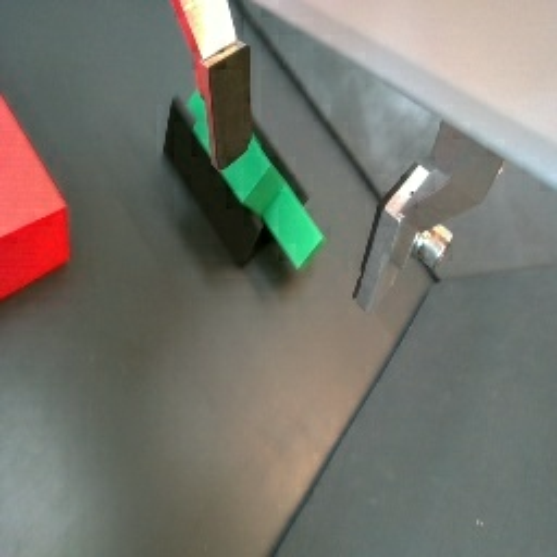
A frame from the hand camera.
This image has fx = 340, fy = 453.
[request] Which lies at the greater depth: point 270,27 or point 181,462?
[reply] point 270,27
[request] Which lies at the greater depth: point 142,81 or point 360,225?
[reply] point 360,225
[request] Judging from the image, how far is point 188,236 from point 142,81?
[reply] 15.2 cm
